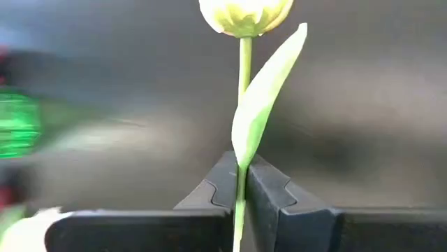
Prompt: How far is the pale tulip located at (246, 12) from where the picture was taken, in centimeters? No need to be exact. Digits only.
Response: 9

Prompt: How far is the point at (162, 26) from where the picture was taken, in centimeters? No need to be exact. Digits only.
Response: 18

Prompt: How far is the point at (241, 11) from where the picture was taken, in centimeters? No need to be exact. Digits only.
Response: 9

Prompt: How far is the point at (340, 181) from where the picture was taken, in centimeters? No need to be exact. Digits only.
Response: 15

Prompt: How far is the point at (185, 42) from where the picture was taken, in centimeters? No need to be exact. Digits only.
Response: 17

Prompt: How far is the point at (269, 75) from where the picture was taken, in centimeters? No need to be exact. Digits only.
Response: 9

Prompt: From this vantage point, how far off is the point at (80, 236), in centimeters? No need to be exact. Digits only.
Response: 3

